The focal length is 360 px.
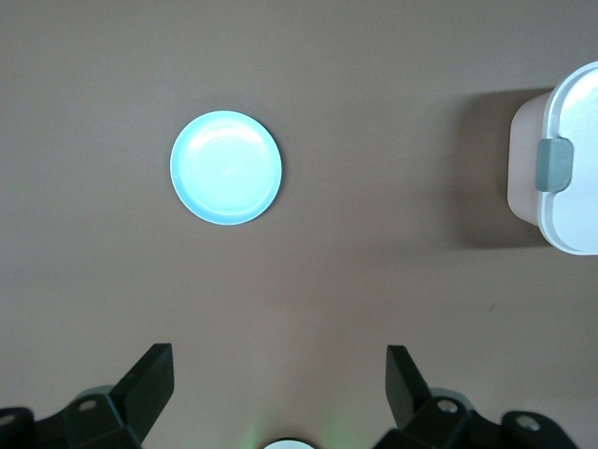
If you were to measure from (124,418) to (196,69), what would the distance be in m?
0.578

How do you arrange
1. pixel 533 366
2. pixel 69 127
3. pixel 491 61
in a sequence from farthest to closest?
pixel 533 366
pixel 69 127
pixel 491 61

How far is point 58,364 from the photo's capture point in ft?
2.306

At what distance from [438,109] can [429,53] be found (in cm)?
8.7

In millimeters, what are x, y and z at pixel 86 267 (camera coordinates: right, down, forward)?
(-395, 72, 660)

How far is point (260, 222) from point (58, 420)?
0.528 meters

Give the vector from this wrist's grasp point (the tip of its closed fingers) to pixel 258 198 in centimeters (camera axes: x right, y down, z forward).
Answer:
(-6.3, -11.3, 44.9)

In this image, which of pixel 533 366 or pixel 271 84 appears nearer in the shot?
pixel 271 84

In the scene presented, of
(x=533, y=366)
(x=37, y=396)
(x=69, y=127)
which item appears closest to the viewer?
(x=69, y=127)

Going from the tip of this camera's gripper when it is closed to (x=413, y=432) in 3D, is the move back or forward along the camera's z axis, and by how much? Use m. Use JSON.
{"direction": "back", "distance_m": 0.074}

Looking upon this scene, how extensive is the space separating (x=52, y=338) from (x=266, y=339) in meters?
0.415

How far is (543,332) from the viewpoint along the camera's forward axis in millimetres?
649

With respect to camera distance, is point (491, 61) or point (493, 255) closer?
point (491, 61)

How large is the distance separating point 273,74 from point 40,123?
0.405 meters

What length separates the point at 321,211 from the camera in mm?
621

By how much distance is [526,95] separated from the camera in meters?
0.569

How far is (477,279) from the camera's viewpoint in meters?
0.634

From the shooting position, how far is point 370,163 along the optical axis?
1.971ft

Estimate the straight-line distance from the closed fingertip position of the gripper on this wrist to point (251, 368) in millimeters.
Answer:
567

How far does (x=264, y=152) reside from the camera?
59.7cm

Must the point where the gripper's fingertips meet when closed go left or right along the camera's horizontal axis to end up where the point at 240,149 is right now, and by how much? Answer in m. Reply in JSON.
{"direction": "left", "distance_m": 0.091}

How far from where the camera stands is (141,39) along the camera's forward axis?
57.6 centimetres

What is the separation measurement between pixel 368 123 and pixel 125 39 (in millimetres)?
414

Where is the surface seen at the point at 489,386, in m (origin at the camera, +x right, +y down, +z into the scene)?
(0.352, 0.297, 0.675)

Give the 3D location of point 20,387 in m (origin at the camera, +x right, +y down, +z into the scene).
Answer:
(-0.561, 0.317, 0.716)

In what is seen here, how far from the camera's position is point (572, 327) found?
0.645m
